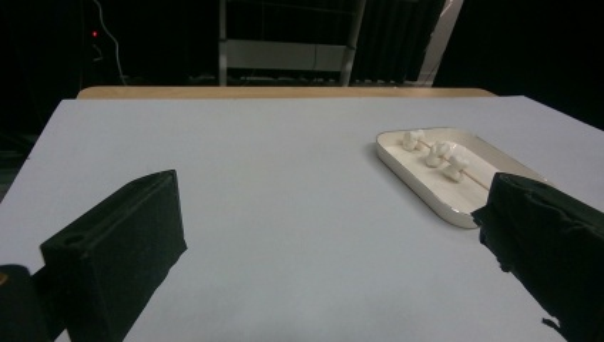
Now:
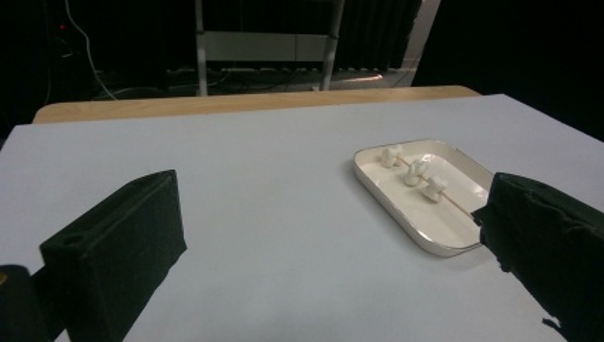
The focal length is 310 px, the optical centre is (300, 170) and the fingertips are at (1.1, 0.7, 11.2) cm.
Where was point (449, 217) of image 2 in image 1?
[471, 195]
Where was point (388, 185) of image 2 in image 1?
[410, 166]
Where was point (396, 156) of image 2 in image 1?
[418, 139]
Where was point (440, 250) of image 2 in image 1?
[466, 220]
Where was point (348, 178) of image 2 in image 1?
[371, 159]
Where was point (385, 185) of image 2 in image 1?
[408, 166]
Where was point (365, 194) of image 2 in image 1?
[388, 174]
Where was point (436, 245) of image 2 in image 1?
[462, 216]
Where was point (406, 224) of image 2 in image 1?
[431, 199]
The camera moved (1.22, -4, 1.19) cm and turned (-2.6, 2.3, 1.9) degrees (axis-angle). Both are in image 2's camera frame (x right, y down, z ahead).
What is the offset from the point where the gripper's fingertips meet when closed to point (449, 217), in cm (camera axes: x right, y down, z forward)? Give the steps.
In image 1: (471, 195)
Lens distortion: small
Without the rotation = (471, 195) rotated by (2.6, -2.3, -1.9) degrees = (455, 175)
Parallax in y = 175 − 217 = -42 px
Pixels from centre = 175 − 170 = 5 px
Depth = (focal length × move down − pixels from centre × move ahead) ÷ parallax = (310 × (-4) − 5 × 1.19) ÷ (-42) = (-1240 − 5.95) ÷ (-42) = -1245.95 ÷ (-42) = 29.7 cm
Right of the camera ≈ 14.5 cm
Down from the camera ≈ 4.6 cm
Offset = (right, down, depth) − fingertips = (14.5, 4.6, 29.7) − (1.1, 0.7, 11.2) = (13.4, 3.9, 18.5) cm
Would closing now pinch that exact spot? no
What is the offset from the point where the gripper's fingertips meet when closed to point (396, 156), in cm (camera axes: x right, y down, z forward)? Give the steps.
In image 1: (418, 139)
Lens distortion: small
Without the rotation = (418, 139) rotated by (2.6, -2.3, -1.9) degrees = (403, 122)
Parallax in y = 122 − 156 = -34 px
Pixels from centre = 122 − 170 = -48 px
Depth = (focal length × move down − pixels from centre × move ahead) ÷ parallax = (310 × (-4) − (-48) × 1.19) ÷ (-34) = (-1240 − (-57.12)) ÷ (-34) = -1182.88 ÷ (-34) = 34.8 cm
Right of the camera = (x − centre x) × depth ÷ focal length = (396 − 300) × 34.8 ÷ 310 = 10.8 cm
Down from the camera = (y − centre y) × depth ÷ focal length = (156 − 170) × 34.8 ÷ 310 = -1.6 cm
Offset = (right, down, depth) − fingertips = (10.8, -1.6, 34.8) − (1.1, 0.7, 11.2) = (9.7, -2.3, 23.6) cm
Would closing now pinch that exact spot? no
